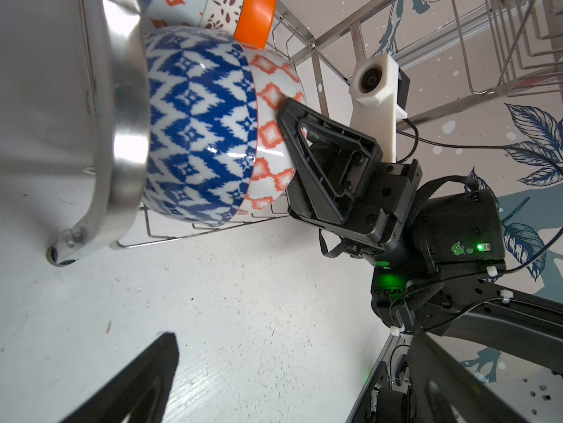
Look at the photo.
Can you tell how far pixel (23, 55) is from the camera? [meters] That's 0.173 meters.
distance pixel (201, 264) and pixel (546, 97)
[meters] Looks like 0.798 meters.
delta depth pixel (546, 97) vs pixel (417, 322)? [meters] Close to 0.262 meters.
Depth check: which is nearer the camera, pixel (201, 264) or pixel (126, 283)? Should be pixel (126, 283).
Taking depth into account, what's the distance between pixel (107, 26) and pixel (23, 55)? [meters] 0.169 meters or so.
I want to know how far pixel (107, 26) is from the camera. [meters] That's 0.074 meters.
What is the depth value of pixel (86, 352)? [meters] Estimated at 0.176 meters.
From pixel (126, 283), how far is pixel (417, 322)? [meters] That's roughly 0.282 meters.
